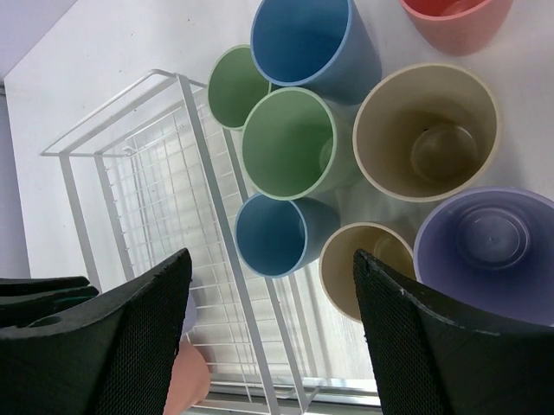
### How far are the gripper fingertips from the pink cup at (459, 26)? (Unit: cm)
Approx. 21.3cm

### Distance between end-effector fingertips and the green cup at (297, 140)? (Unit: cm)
Approx. 20.3cm

